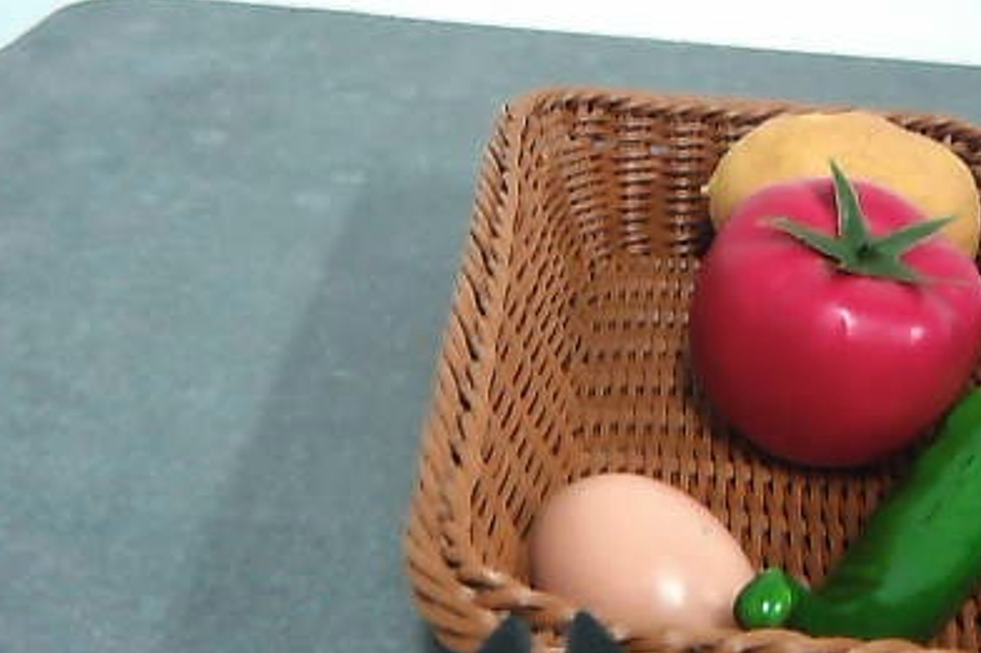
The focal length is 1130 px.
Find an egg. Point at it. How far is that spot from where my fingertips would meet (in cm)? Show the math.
Where the fingertips would meet: at (558, 649), depth ≈ 12.3 cm
Egg: at (639, 551), depth ≈ 24.4 cm
Ahead = object depth - fingertip depth = 24.4 - 12.3 = 12.1 cm
Right of the fingertips ≈ 1.8 cm
Down from the fingertips ≈ 0.8 cm
Total distance = √(ahead² + right² + down²) = √(12.1² + 1.8² + 0.8²) = 12.3 cm
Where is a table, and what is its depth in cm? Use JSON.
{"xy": [78, 429], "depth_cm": 33.7}
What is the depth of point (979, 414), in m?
0.303
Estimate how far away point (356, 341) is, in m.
0.390
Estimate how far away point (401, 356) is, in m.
0.384
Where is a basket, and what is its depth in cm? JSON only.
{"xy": [559, 326], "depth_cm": 36.0}
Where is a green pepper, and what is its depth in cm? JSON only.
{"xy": [944, 509], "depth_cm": 27.5}
